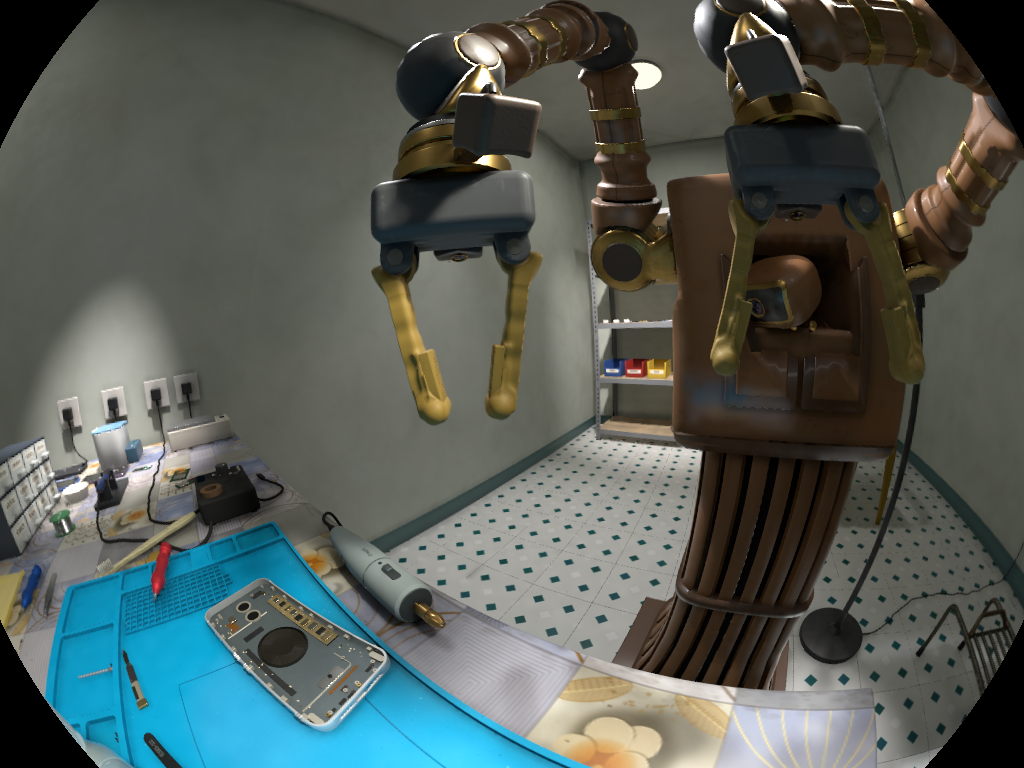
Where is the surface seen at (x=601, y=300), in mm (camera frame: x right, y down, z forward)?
(818, -763, 2971)

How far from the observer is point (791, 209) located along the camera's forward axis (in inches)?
5.37

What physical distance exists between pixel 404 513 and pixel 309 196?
1399 mm

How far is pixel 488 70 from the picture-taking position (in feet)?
0.44

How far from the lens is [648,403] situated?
286.4 cm

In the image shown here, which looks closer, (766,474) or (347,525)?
(766,474)

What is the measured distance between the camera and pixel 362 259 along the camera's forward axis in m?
1.21

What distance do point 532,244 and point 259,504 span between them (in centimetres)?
221.2

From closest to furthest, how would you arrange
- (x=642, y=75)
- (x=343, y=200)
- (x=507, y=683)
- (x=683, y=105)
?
(x=507, y=683)
(x=343, y=200)
(x=642, y=75)
(x=683, y=105)

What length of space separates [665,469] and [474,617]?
2.11m

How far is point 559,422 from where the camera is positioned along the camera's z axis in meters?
2.59

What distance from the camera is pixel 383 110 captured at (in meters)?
1.15

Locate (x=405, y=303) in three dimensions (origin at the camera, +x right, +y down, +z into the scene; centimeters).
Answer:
(-5.7, -4.3, 17.4)

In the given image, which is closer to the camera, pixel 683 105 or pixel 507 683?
pixel 507 683

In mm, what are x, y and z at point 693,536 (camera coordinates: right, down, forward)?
(278, 233, 433)

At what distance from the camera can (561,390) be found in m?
2.59

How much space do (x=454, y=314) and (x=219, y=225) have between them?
115.1 cm

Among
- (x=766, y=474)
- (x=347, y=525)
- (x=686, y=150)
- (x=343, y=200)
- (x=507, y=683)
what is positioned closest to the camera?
(x=507, y=683)

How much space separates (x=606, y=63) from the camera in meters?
0.27

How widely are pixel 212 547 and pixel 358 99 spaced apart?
1.70 metres

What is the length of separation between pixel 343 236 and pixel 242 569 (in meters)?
1.24

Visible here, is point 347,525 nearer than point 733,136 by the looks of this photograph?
No

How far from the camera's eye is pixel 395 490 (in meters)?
1.39
